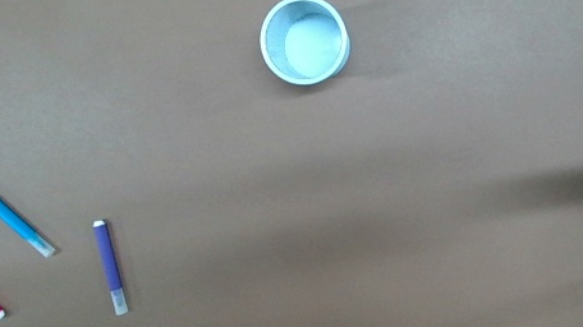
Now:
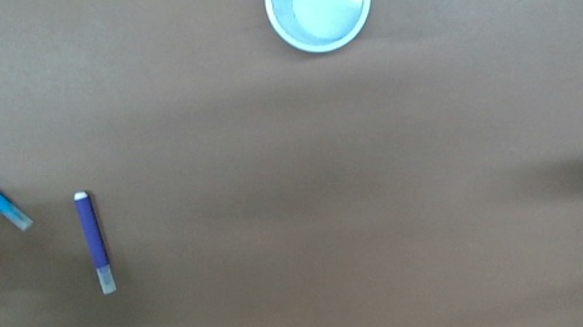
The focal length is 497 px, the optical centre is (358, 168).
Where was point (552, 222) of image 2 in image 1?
[522, 233]
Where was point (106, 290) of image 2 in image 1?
[119, 312]
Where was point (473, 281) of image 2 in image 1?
[455, 291]
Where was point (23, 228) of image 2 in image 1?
[46, 255]
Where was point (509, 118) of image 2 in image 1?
[476, 140]
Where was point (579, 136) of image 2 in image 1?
[539, 153]
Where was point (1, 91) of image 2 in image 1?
[34, 132]
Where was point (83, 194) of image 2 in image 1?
[101, 222]
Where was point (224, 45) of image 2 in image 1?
[227, 86]
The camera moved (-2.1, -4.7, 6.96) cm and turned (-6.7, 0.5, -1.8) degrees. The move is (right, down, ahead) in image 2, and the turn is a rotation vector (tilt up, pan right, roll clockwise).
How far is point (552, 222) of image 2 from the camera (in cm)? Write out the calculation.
In image 1: (522, 233)
Lens distortion: small
Corrected for the turn = (522, 233) rotated by (6.7, -0.5, 1.8) degrees = (515, 179)
Shift in y = 179 - 222 = -43 px
Pixels from centre = 179 - 168 = 11 px
Depth = (focal length · move down - pixels from centre · move ahead) / shift = (497 · (-4.7) - 11 · 6.96) / (-43) = (-2335.9 - 76.56) / (-43) = -2412.46 / (-43) = 56.1 cm
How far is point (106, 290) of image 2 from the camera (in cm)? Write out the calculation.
In image 1: (119, 312)
Lens distortion: small
Corrected for the turn = (119, 312) rotated by (6.7, -0.5, 1.8) degrees = (116, 244)
Shift in y = 244 - 290 = -46 px
Pixels from centre = 244 - 168 = 76 px
Depth = (focal length · move down - pixels from centre · move ahead) / shift = (497 · (-4.7) - 76 · 6.96) / (-46) = (-2335.9 - 528.96) / (-46) = -2864.86 / (-46) = 62.3 cm
